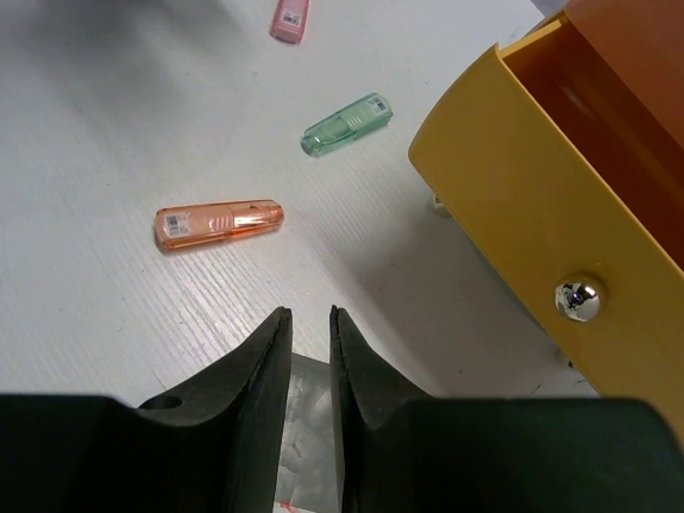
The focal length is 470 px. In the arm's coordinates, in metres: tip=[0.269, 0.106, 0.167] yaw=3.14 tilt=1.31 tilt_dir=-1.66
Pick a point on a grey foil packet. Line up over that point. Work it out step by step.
Grey foil packet: at (309, 439)
Going straight down, the gripper lands at: (241, 390)
Error right in the image: about 0.041 m
Error up in the image: about -0.028 m
Image right, in the arm's axes = (cos(yaw), sin(yaw)) = (cos(3.14), sin(3.14)) = (-1.000, 0.002)
Image up, in the arm's axes = (-sin(yaw), cos(yaw)) = (-0.002, -1.000)
Move = error right * image right + error up * image up = 0.041 * (-1.000, 0.002) + (-0.028) * (-0.002, -1.000) = (-0.041, 0.028) m
Goal = tip + move = (0.269, 0.106) + (-0.041, 0.028) = (0.228, 0.134) m
Distance to move = sqrt((-0.041)^2 + 0.028^2) = 0.050 m
Lined up before the move (within 0.02 m)? 0.050 >= 0.02, so no
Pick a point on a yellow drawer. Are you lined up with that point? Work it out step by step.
Yellow drawer: at (544, 237)
Going straight down, the gripper lands at: (241, 390)
Error right in the image: about 0.116 m
Error up in the image: about 0.055 m
Image right, in the arm's axes = (cos(yaw), sin(yaw)) = (cos(3.14), sin(3.14)) = (-1.000, 0.002)
Image up, in the arm's axes = (-sin(yaw), cos(yaw)) = (-0.002, -1.000)
Move = error right * image right + error up * image up = 0.116 * (-1.000, 0.002) + 0.055 * (-0.002, -1.000) = (-0.116, -0.055) m
Goal = tip + move = (0.269, 0.106) + (-0.116, -0.055) = (0.153, 0.051) m
Distance to move = sqrt((-0.116)^2 + (-0.055)^2) = 0.128 m
Lined up (within 0.02 m)? 0.128 >= 0.02, so no
